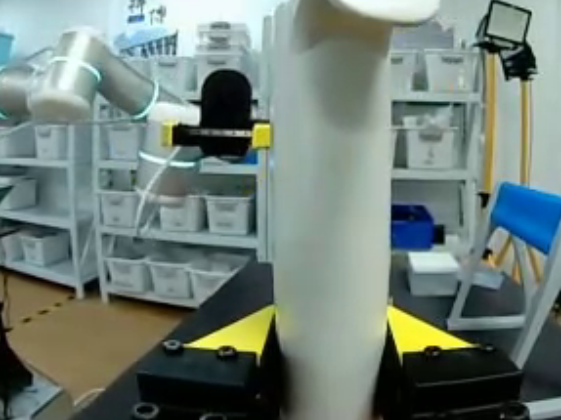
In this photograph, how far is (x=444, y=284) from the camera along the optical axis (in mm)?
833

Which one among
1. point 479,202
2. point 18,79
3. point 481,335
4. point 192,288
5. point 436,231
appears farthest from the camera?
point 192,288

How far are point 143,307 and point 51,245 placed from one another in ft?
3.35

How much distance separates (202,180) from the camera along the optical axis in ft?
9.40

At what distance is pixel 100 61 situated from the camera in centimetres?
76.0

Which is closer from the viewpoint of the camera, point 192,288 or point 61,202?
point 192,288

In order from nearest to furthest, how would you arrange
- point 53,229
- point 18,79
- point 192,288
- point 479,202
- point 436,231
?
point 18,79 < point 479,202 < point 436,231 < point 192,288 < point 53,229

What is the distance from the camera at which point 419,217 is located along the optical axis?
92.87 inches

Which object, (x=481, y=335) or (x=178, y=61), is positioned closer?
(x=481, y=335)

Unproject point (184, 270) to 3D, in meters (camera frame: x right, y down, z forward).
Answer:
(-0.579, 0.369, 2.429)

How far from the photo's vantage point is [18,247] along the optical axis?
292.4 centimetres

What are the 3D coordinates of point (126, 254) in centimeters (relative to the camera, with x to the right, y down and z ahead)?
(-109.0, 33.2, 276.2)

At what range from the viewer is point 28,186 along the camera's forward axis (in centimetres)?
304.6

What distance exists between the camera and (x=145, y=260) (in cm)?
250.3

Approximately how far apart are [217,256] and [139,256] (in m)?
0.57

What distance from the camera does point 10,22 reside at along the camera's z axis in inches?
125.53

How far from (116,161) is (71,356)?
1.26 meters

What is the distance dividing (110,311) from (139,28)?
2.09 meters

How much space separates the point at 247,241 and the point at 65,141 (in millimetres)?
1488

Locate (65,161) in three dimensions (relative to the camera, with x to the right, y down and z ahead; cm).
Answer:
(-148.6, -29.2, 255.0)

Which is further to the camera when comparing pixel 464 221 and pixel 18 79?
pixel 464 221

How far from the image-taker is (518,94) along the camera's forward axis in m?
2.32

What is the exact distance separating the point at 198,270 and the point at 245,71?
1.23 m
